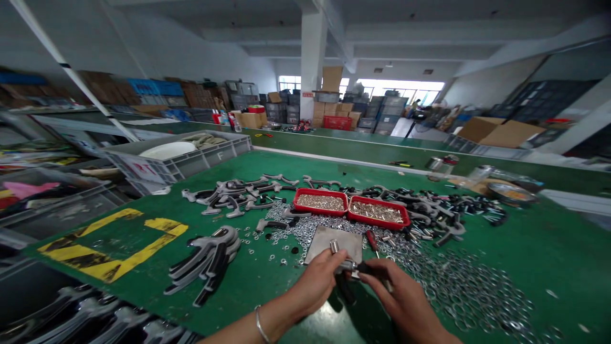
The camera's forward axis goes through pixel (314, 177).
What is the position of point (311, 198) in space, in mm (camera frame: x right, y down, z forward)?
(-14, 113, 606)

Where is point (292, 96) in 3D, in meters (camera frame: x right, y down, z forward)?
(-0.991, -4.871, 6.678)

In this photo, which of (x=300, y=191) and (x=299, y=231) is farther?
(x=300, y=191)

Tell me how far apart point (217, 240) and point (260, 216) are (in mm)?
189

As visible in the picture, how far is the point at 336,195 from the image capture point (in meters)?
0.618

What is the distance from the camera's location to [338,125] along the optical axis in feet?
11.399

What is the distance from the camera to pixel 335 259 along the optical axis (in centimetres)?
28.0

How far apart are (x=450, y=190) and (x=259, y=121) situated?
200.6 cm

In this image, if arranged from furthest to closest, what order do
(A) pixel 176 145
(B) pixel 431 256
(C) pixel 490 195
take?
1. (A) pixel 176 145
2. (C) pixel 490 195
3. (B) pixel 431 256

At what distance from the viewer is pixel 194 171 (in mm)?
785

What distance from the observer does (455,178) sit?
2.948 ft

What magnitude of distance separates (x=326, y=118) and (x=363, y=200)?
3.307 meters

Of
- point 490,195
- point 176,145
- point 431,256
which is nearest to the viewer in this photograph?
point 431,256

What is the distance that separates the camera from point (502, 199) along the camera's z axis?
2.424 feet

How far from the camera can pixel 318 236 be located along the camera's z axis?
0.468 m

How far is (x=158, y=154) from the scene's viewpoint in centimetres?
83.0

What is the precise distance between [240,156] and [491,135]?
7.096 ft

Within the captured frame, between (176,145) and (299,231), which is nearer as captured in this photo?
(299,231)

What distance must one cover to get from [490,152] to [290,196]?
1.877 meters

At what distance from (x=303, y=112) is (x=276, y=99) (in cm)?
86.6

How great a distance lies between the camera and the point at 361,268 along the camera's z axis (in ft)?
0.876

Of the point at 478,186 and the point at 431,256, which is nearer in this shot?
the point at 431,256

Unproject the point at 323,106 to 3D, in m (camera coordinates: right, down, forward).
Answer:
(0.216, -2.405, 3.764)
